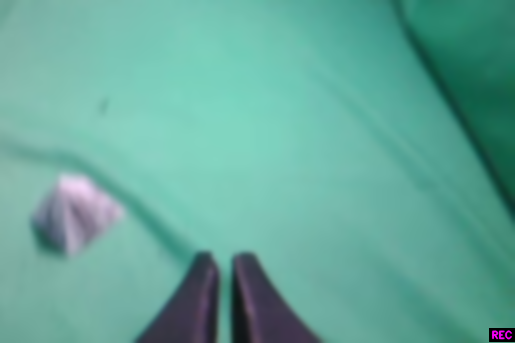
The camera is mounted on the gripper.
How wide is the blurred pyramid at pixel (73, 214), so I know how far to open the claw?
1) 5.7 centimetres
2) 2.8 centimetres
1) 5.7 centimetres
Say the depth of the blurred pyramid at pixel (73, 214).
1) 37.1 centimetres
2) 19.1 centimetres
1) 37.1 centimetres
